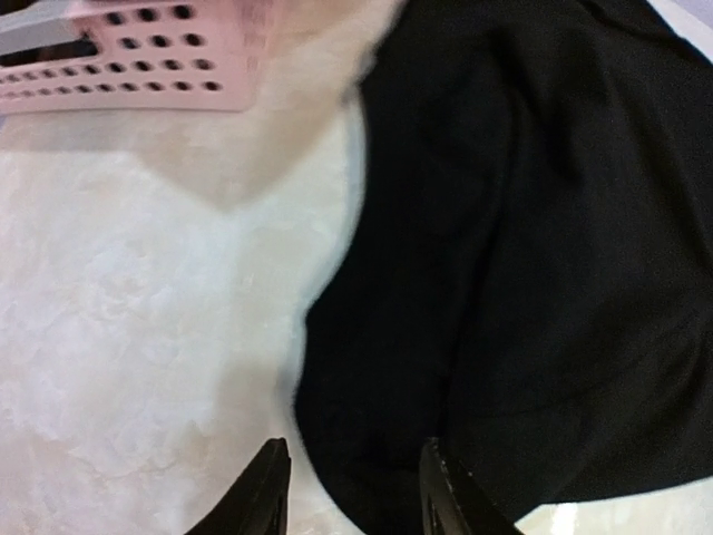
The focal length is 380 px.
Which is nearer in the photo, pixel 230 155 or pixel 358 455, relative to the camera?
pixel 358 455

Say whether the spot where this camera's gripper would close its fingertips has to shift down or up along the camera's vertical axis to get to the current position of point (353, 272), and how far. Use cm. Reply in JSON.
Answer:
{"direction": "up", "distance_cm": 4.8}

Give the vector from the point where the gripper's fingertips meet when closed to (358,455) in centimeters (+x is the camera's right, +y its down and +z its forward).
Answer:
(0.1, 2.2, 4.1)

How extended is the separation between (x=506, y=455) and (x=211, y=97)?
0.664 ft

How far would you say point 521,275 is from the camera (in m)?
0.153

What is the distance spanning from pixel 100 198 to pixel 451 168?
0.169m

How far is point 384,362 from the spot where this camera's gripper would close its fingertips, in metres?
0.053

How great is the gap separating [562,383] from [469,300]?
0.057 metres

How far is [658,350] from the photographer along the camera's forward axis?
14.5 centimetres

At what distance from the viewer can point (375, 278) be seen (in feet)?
0.497

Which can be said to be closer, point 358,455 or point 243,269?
point 358,455

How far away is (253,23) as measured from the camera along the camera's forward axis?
13.6cm

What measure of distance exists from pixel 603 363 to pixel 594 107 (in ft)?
0.427

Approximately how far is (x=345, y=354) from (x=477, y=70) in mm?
165

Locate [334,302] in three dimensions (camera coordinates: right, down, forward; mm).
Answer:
(-7, 16, 149)

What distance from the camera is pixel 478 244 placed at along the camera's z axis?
0.508 feet

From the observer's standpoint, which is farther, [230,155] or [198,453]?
[230,155]

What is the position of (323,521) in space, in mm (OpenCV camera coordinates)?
(-12, 107, 131)

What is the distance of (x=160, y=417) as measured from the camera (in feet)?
0.445

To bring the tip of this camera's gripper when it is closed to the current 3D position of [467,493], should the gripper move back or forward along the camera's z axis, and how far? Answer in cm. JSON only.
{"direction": "back", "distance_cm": 2.8}

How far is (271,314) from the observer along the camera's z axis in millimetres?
151

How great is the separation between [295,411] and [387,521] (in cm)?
5.9

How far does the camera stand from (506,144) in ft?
0.564

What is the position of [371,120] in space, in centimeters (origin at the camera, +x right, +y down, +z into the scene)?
(0.8, -6.6, 16.8)

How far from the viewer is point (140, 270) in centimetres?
15.0
